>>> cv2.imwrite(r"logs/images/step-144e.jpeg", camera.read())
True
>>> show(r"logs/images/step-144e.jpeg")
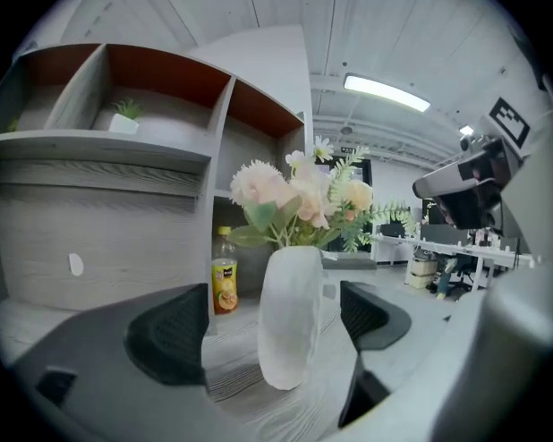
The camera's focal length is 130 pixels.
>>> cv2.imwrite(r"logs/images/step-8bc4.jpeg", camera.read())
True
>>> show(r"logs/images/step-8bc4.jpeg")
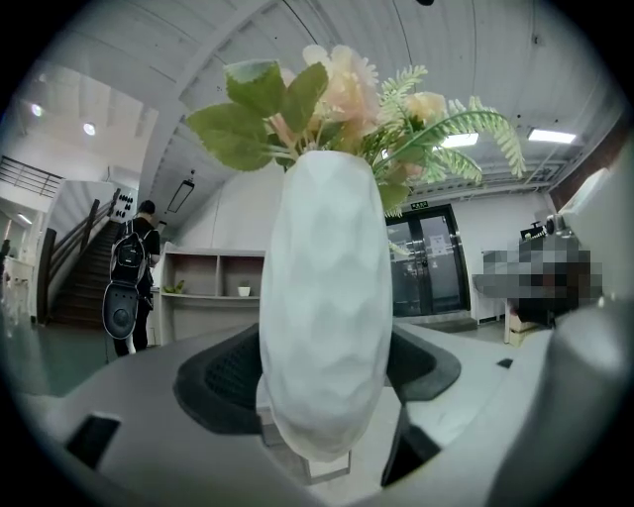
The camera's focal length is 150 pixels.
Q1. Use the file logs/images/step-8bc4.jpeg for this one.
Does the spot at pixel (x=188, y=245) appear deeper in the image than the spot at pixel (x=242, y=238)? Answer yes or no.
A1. yes

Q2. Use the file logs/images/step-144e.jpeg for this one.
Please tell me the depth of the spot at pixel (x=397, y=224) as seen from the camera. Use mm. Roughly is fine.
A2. The distance between the camera and the spot at pixel (x=397, y=224) comes out to 2178 millimeters.

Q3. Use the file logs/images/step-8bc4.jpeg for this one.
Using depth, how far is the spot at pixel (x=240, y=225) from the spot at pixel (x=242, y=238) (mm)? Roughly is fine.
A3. The straight-line distance between the spot at pixel (x=240, y=225) and the spot at pixel (x=242, y=238) is 193 millimeters.

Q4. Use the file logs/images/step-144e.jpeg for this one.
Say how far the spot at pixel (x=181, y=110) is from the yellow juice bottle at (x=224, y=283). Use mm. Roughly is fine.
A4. The spot at pixel (x=181, y=110) and the yellow juice bottle at (x=224, y=283) are 452 millimeters apart.

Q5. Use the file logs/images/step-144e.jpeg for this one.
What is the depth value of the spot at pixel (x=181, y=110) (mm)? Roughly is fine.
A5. The distance between the lens and the spot at pixel (x=181, y=110) is 248 millimeters.

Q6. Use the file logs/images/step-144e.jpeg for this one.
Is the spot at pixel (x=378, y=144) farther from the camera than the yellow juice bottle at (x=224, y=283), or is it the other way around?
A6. Measured from the camera, the farther of the spot at pixel (x=378, y=144) and the yellow juice bottle at (x=224, y=283) is the spot at pixel (x=378, y=144).

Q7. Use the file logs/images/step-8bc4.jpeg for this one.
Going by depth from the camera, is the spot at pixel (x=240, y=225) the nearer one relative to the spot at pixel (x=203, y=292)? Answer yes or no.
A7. no

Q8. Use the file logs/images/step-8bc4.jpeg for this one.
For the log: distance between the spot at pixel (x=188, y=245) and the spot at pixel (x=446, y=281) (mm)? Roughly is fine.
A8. distance from the spot at pixel (x=188, y=245) to the spot at pixel (x=446, y=281) is roughly 5531 millimeters

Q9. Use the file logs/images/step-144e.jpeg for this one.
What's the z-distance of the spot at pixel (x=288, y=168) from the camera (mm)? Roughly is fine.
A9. The spot at pixel (x=288, y=168) lies at roughly 424 millimeters from the camera.

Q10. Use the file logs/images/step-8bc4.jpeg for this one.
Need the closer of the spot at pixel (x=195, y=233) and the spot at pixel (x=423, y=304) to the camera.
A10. Of the spot at pixel (x=195, y=233) and the spot at pixel (x=423, y=304), the shallower in depth is the spot at pixel (x=195, y=233).

